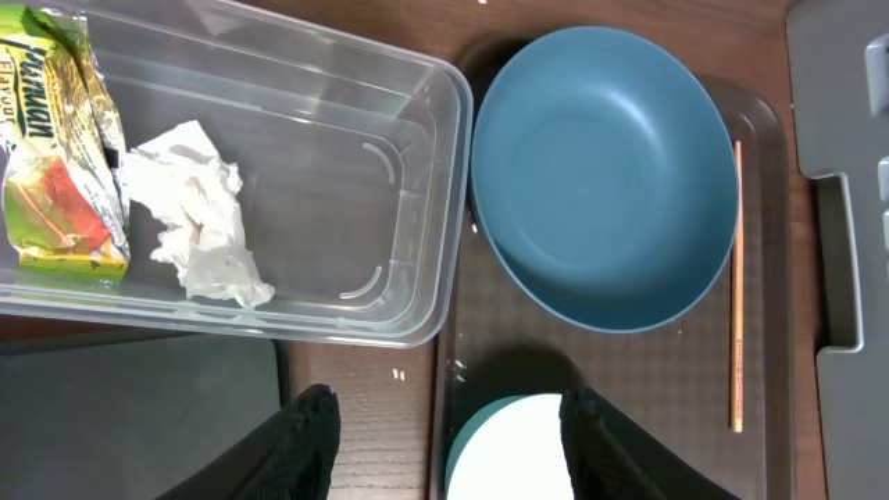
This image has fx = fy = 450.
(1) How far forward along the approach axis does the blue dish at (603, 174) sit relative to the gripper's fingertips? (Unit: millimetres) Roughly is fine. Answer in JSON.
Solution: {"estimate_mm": 263}
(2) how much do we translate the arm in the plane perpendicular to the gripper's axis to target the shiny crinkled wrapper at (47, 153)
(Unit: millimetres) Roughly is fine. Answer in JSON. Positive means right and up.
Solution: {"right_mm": -179, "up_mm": 23}
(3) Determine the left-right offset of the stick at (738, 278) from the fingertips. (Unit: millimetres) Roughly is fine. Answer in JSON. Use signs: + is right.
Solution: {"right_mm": 241}
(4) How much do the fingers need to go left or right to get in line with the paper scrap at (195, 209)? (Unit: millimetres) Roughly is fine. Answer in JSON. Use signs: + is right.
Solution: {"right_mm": -130}
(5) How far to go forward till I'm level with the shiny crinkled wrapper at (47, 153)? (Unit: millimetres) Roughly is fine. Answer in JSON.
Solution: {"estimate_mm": 128}
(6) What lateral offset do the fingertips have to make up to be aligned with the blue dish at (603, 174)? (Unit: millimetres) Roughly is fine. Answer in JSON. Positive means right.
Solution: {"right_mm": 118}
